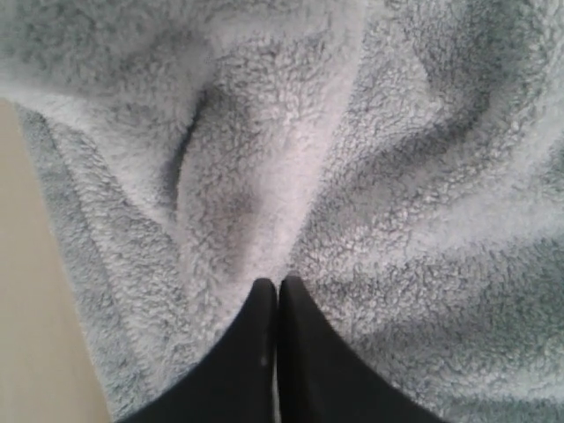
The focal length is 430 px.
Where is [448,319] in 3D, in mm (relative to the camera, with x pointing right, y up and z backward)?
(56, -42, -147)

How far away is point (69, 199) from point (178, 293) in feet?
0.195

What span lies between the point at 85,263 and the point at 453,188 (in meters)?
0.141

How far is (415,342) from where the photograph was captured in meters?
0.148

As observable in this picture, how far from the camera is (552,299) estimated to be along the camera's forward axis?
142 mm

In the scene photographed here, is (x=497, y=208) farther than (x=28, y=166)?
No

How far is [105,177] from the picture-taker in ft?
0.570

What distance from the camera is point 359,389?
0.068 metres

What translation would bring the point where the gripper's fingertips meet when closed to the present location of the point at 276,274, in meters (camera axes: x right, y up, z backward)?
(-0.001, 0.005, -0.027)

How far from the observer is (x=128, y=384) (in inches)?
6.52

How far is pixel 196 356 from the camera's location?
161mm

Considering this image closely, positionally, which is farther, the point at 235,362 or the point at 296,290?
the point at 296,290

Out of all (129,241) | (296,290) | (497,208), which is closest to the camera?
(296,290)

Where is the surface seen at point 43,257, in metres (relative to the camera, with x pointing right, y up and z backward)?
(-0.095, -0.026, -0.176)

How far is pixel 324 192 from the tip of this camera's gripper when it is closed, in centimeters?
5.2

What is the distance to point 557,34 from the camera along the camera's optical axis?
0.140 meters

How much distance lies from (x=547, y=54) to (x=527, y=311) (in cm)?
8.4

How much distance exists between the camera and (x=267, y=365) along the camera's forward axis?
76 mm

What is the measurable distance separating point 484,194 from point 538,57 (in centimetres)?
4.7

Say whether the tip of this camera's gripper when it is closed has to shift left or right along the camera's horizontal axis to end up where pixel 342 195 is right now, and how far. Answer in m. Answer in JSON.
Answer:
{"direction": "right", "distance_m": 0.023}

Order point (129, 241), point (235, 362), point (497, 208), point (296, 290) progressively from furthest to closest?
1. point (129, 241)
2. point (497, 208)
3. point (296, 290)
4. point (235, 362)

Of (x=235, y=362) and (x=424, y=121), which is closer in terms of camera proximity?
(x=235, y=362)

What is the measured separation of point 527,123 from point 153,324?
0.487 feet

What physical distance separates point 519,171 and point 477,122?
2.1 cm

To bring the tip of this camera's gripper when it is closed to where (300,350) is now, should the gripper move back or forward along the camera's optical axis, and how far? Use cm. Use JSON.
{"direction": "back", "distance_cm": 4.0}

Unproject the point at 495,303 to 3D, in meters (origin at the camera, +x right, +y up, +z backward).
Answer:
(0.071, -0.036, -0.145)

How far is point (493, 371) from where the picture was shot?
0.466ft
